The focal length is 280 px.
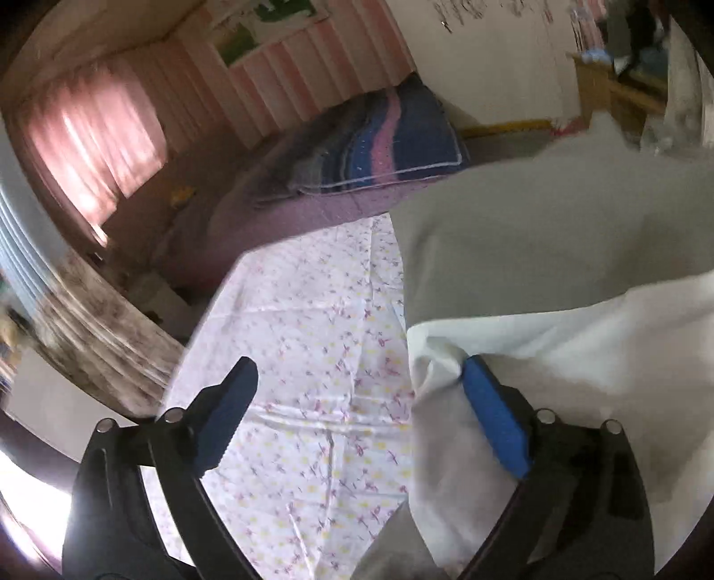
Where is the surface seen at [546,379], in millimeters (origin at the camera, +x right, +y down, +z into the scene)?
(82, 41, 94)

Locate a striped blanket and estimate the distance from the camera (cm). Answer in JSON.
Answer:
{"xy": [384, 138], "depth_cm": 100.0}

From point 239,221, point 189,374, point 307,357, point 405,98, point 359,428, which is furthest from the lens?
point 405,98

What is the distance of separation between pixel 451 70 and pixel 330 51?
1.269m

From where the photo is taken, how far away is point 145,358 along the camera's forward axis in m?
0.799

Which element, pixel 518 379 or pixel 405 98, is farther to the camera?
pixel 405 98

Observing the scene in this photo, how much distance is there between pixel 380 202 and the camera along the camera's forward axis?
1037 millimetres

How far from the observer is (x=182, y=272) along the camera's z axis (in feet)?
5.313

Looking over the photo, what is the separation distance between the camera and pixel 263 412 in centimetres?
15.5

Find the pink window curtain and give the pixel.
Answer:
(103,147)

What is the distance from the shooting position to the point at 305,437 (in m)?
0.134

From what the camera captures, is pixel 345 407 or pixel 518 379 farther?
pixel 345 407

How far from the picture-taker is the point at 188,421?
6.7cm

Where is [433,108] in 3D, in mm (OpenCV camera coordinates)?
(374, -879, 1125)

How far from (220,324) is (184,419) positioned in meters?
0.192

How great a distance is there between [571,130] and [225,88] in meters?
3.365

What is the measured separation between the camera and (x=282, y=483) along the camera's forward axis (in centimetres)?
11.7

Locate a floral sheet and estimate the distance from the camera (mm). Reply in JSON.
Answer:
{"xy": [313, 357], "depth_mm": 170}

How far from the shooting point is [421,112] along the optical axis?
1.129m

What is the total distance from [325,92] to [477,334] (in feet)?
10.045
